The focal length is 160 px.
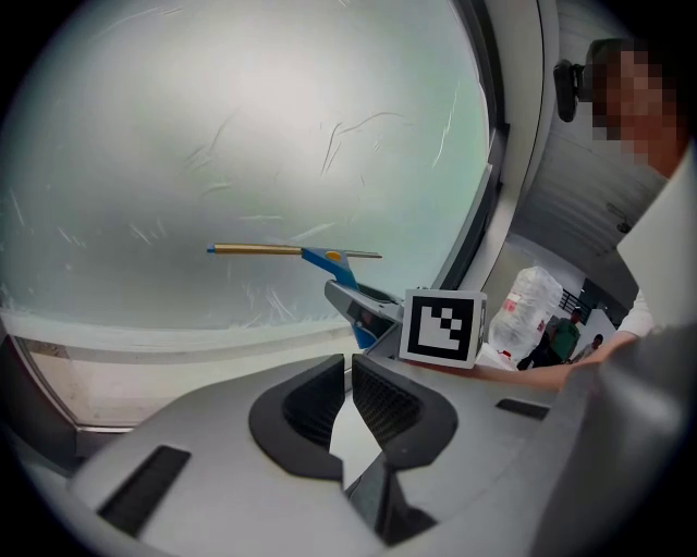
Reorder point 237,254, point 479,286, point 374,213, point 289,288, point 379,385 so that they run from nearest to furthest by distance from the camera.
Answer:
point 379,385 → point 237,254 → point 289,288 → point 374,213 → point 479,286

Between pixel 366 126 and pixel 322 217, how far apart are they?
0.178 meters

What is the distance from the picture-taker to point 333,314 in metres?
0.425

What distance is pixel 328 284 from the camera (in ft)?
0.747

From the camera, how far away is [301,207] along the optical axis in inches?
9.04

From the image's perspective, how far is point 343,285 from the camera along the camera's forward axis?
0.746ft

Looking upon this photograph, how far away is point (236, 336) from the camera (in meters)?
0.252

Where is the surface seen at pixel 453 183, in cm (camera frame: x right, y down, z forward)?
(45.7, -39.1, 57.0)

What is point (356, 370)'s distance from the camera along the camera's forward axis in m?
0.095

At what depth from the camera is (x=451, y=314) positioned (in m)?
0.121

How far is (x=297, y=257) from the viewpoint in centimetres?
26.9

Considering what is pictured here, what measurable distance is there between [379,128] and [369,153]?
2.17 inches

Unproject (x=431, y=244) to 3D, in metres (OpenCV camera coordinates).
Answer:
(0.390, -0.142, 0.689)

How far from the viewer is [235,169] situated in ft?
0.490

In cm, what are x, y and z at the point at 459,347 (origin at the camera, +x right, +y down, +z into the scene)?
(9.4, 6.0, 11.4)

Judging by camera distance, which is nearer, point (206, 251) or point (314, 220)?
point (206, 251)

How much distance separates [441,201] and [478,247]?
1643 mm

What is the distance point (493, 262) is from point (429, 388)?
2257 mm

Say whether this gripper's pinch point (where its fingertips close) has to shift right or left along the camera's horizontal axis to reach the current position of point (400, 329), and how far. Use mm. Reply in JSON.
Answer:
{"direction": "right", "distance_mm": 43}

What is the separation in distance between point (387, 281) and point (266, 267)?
1.319 feet

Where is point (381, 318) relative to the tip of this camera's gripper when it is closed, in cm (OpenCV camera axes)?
(3.0, -0.8, 5.8)

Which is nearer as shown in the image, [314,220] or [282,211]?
[282,211]

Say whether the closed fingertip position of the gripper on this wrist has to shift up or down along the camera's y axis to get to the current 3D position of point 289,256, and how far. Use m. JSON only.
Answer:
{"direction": "up", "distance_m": 0.085}

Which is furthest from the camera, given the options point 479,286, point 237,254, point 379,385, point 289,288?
point 479,286

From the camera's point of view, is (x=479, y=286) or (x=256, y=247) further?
(x=479, y=286)

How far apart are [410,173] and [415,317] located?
14.86 inches

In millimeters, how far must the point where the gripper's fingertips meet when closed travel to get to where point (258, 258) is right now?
192
